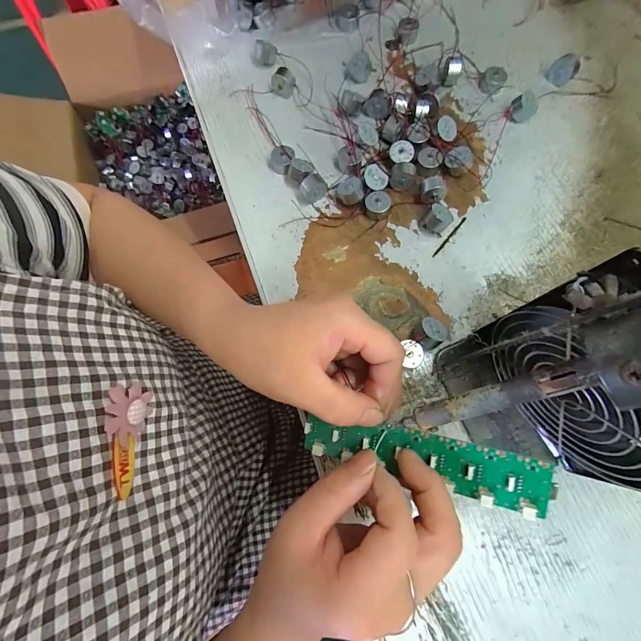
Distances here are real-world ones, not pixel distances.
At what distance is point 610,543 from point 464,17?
0.535 meters

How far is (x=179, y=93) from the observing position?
67.5 centimetres

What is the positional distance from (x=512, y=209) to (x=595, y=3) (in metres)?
0.309

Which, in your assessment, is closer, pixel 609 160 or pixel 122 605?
pixel 122 605

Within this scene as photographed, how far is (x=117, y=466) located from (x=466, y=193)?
0.350m

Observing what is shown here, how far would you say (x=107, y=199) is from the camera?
267 mm

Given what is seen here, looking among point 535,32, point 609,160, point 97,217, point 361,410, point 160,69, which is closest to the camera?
point 361,410

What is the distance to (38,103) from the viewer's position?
62.5 cm

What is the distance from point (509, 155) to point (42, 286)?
1.310ft

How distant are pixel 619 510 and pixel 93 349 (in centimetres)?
37.3

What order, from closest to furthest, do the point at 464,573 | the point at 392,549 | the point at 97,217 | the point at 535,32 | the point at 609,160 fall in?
the point at 392,549 → the point at 464,573 → the point at 97,217 → the point at 609,160 → the point at 535,32

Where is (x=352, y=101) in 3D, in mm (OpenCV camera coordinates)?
(33, -225, 323)

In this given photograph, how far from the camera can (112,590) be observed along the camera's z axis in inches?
6.39

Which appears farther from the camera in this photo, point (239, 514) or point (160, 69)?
point (160, 69)

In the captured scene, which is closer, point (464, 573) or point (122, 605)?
point (122, 605)

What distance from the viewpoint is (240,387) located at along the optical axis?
16.20 inches

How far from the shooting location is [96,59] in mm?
728

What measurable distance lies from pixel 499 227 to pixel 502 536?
0.838 ft

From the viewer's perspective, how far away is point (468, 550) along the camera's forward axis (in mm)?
225

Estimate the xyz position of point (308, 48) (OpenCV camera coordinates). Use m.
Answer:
(-0.014, -0.314, 0.364)

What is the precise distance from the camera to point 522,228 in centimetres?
29.7

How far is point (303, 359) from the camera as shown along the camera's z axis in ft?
0.560

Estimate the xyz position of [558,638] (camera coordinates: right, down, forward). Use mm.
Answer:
(159, 213, 211)
